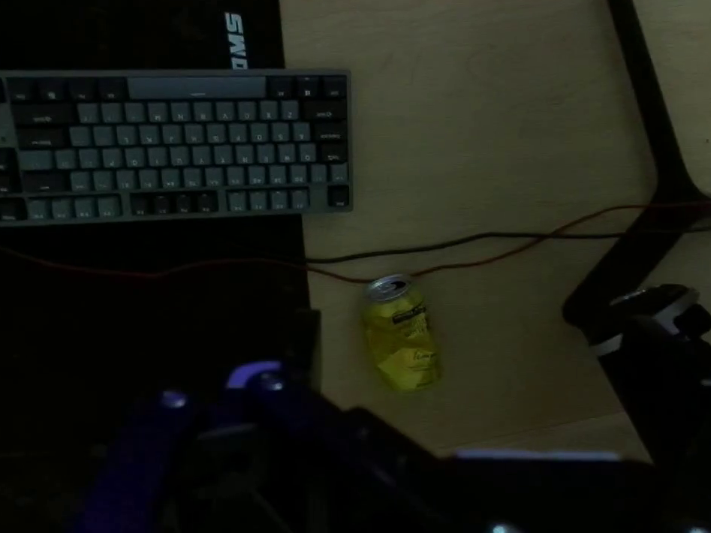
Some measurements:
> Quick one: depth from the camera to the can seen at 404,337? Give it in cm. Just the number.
57
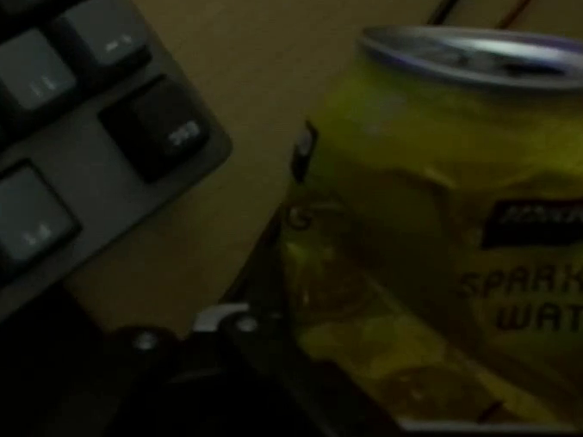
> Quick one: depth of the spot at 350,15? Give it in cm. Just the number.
21
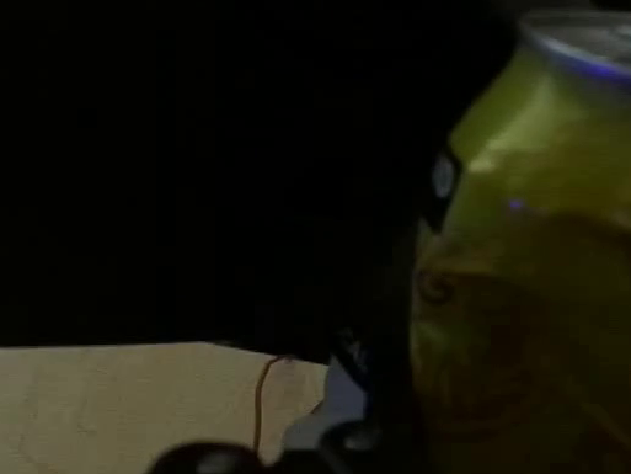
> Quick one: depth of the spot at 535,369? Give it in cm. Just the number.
12
